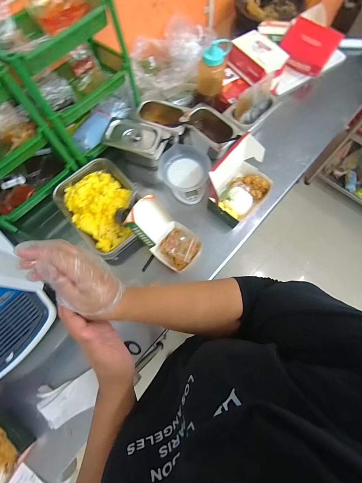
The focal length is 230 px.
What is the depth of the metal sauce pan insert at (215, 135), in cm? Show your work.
Opposite edges: (189, 109), (225, 152)
Actual size ≈ 18.2 cm
Size in the image = √((225 - 189)² + (152 - 109)²) = 56 px
Distance = focal length · actual size / size in the image = 230 · 18.2 / 56 = 74.8 cm
